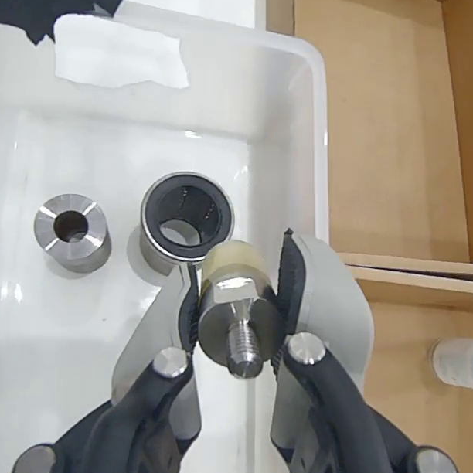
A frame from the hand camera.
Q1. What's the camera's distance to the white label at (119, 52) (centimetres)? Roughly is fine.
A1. 21 centimetres

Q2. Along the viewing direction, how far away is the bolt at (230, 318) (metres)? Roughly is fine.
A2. 0.11 metres

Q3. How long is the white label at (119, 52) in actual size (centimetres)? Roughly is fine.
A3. 7 centimetres

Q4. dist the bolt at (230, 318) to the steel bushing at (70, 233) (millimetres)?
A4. 153 millimetres

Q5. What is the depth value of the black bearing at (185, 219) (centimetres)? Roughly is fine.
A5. 24 centimetres

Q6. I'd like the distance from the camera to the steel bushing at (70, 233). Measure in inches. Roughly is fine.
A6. 9 inches

